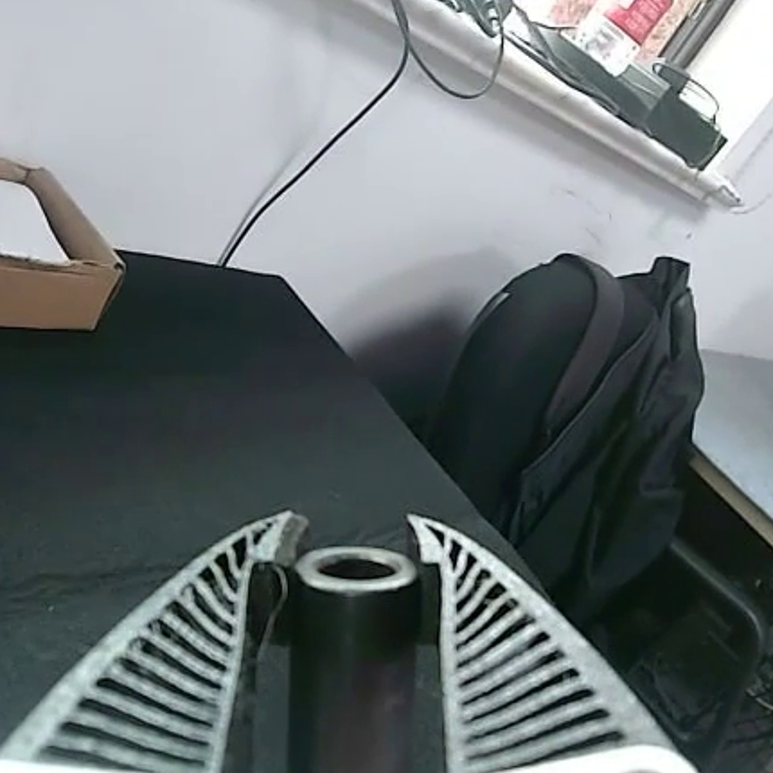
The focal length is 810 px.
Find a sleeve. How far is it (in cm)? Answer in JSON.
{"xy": [351, 694], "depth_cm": 11.8}
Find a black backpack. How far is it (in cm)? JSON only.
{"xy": [583, 417], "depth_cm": 94.2}
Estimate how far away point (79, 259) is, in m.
0.490
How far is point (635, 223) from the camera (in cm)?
112.0
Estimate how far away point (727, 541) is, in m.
1.110
